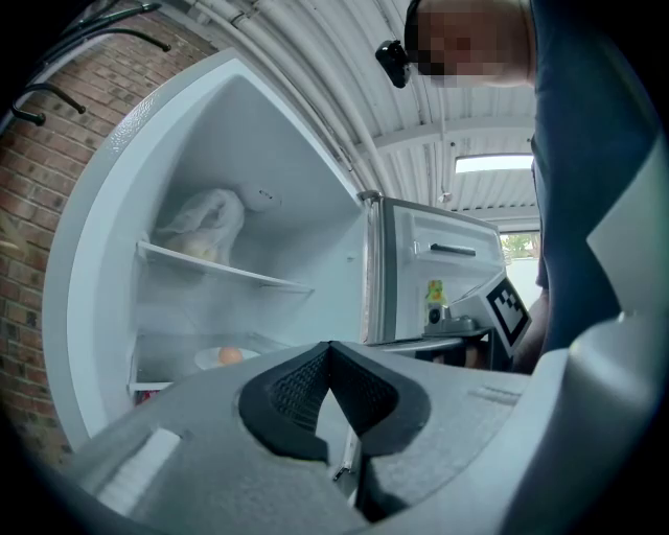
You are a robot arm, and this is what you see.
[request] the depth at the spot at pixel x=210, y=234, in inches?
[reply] roughly 12.1 inches
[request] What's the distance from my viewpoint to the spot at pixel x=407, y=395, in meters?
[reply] roughly 0.048 meters
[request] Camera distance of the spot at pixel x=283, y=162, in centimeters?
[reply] roughly 27.4 centimeters
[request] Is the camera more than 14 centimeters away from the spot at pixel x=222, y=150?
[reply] yes
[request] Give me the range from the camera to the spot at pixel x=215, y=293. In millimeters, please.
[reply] roughly 456 millimeters
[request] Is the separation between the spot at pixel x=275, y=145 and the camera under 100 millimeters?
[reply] no
